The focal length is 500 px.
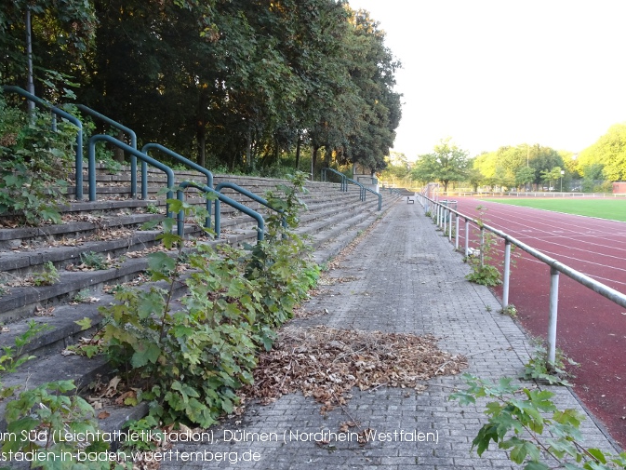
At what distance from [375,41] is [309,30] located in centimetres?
2010

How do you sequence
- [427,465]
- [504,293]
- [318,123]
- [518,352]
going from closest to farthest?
1. [427,465]
2. [518,352]
3. [504,293]
4. [318,123]

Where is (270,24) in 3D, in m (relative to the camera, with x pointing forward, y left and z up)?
(13.03, 1.10, 5.46)

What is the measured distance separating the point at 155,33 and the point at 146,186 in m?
6.67

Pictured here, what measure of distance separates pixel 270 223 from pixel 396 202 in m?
41.4

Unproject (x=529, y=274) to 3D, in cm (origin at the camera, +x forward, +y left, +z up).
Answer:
(995, -439, -79)

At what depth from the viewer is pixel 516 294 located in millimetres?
8023

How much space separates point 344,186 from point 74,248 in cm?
2370

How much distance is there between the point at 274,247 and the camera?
5.49m

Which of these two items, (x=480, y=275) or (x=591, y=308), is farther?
(x=480, y=275)

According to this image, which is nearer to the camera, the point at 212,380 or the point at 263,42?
the point at 212,380

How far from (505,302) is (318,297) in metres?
2.58

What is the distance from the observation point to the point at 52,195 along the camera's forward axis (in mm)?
5259

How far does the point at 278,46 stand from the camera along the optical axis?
529 inches

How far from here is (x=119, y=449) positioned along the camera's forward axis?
9.50 feet

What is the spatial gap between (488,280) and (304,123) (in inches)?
395

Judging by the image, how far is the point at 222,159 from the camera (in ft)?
69.9

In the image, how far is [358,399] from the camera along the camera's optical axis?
3.80 metres

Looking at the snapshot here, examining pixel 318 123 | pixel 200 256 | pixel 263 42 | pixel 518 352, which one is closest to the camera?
pixel 200 256

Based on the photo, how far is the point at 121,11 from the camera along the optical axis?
12.1 m

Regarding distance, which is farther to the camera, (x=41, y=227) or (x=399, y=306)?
(x=399, y=306)

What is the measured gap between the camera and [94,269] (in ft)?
16.1

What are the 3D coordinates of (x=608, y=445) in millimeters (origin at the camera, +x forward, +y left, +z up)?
(3082, -1864, -1324)
